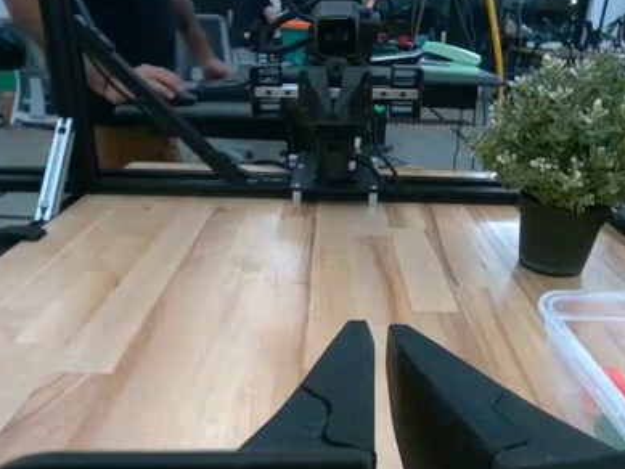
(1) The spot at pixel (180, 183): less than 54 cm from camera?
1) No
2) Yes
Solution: 1) No
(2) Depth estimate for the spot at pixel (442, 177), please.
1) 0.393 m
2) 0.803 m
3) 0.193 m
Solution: 2) 0.803 m
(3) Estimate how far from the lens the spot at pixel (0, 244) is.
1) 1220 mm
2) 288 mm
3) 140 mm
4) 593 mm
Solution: 4) 593 mm
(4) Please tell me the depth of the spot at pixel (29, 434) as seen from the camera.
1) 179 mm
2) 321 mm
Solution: 2) 321 mm
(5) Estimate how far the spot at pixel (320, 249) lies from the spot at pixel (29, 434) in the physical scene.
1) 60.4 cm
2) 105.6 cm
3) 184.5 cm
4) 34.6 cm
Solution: 4) 34.6 cm
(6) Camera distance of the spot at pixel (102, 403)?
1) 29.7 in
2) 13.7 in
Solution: 2) 13.7 in
